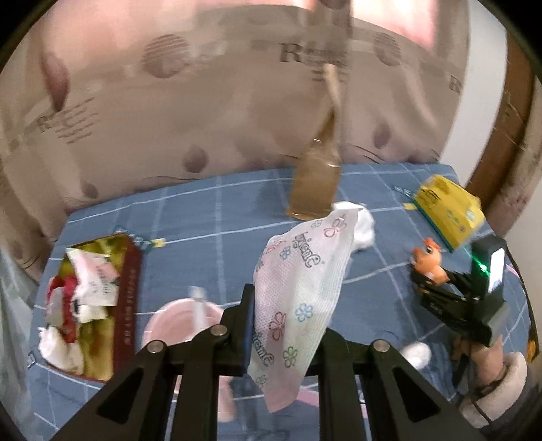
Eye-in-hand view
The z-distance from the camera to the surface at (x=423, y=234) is 13 in.
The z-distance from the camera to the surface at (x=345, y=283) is 11 in.
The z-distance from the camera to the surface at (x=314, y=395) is 7 in.
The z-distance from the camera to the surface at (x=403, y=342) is 8 in.
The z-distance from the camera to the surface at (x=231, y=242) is 13 in.
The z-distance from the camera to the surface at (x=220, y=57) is 10 in.
